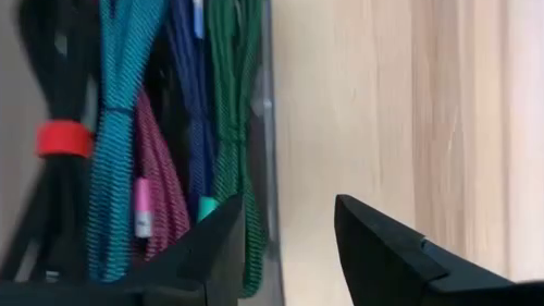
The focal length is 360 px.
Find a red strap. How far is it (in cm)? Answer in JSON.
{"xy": [63, 138], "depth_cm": 15.5}
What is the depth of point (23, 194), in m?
0.220
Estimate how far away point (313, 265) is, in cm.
20.9
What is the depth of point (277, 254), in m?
0.210
